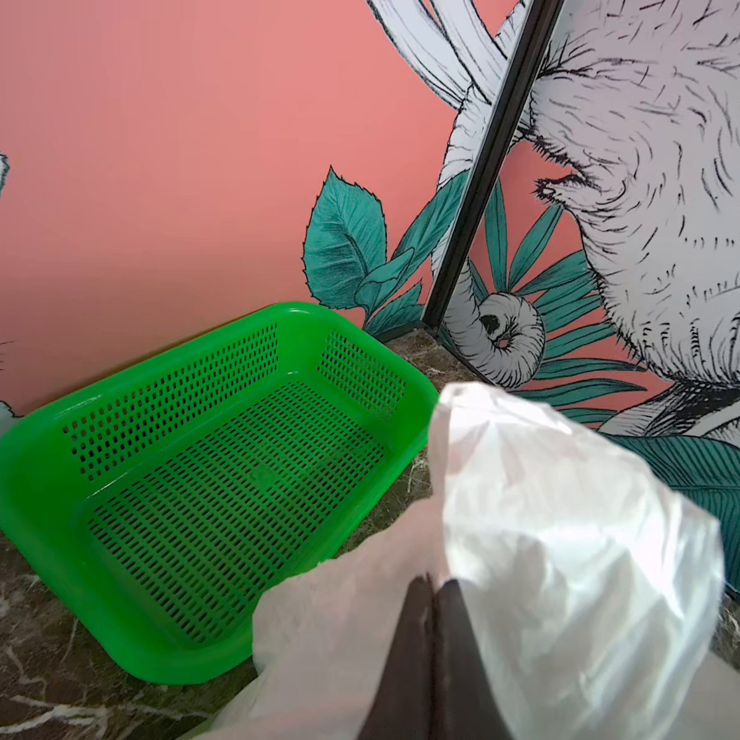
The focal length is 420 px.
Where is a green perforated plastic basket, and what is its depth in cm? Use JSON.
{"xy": [166, 396], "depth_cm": 44.2}
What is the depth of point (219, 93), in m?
0.38
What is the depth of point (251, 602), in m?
0.38
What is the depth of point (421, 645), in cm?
7.2
